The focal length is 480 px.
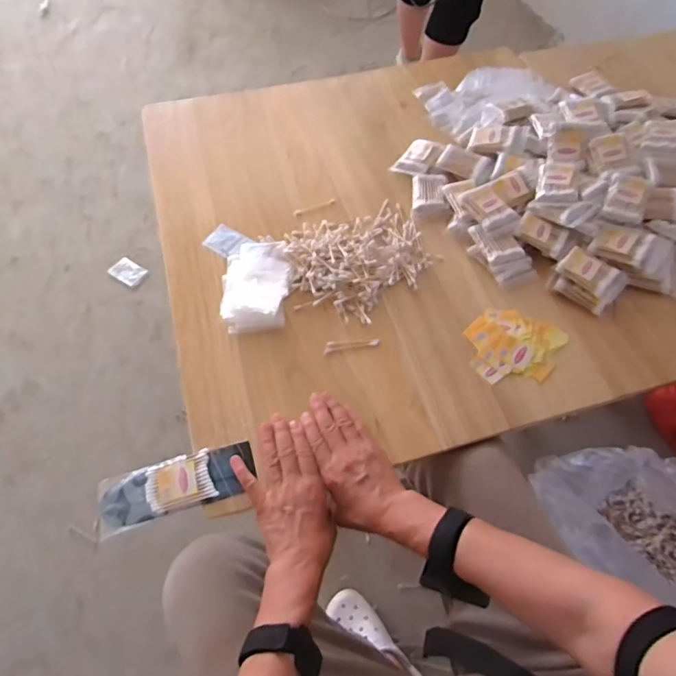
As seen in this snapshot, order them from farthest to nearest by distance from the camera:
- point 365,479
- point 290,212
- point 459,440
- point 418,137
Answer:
1. point 418,137
2. point 290,212
3. point 459,440
4. point 365,479

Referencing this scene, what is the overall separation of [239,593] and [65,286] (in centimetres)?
105.4

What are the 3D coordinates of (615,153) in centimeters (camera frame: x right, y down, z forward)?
(42.5, -28.3, 74.2)

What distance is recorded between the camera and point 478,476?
0.569 metres

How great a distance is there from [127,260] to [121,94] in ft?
2.481

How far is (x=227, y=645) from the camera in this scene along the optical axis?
1.794 feet

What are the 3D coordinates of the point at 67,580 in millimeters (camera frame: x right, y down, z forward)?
(-535, 480, 958)

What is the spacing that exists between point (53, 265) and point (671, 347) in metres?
1.433

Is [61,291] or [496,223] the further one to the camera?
[61,291]

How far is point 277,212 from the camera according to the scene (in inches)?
30.95

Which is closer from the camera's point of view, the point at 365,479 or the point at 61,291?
the point at 365,479

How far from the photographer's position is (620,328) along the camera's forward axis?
0.687 meters

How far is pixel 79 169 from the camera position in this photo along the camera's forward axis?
1.536 metres

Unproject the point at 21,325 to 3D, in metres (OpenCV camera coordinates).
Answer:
(-0.809, -0.032, 1.238)

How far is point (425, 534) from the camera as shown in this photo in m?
0.475

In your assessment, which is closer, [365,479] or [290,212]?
[365,479]

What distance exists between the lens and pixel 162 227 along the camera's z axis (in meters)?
0.776

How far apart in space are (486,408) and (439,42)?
4.121 ft

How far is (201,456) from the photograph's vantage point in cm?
57.6

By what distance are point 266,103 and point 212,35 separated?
1.255m

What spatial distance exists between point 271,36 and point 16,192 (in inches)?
43.23

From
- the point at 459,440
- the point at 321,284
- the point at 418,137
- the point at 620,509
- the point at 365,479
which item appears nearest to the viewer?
the point at 365,479

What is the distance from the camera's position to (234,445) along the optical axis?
1.934 feet
